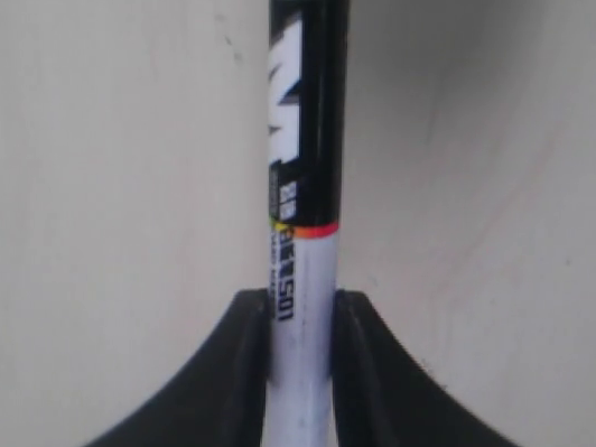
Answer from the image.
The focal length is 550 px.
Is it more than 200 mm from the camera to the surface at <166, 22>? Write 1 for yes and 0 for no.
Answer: 0
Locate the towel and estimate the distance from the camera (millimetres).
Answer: I don't see any towel in this image.
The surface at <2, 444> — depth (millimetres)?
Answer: The camera is 250 mm from the surface at <2, 444>.
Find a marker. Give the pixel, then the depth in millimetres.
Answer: <305, 166>, 95 mm
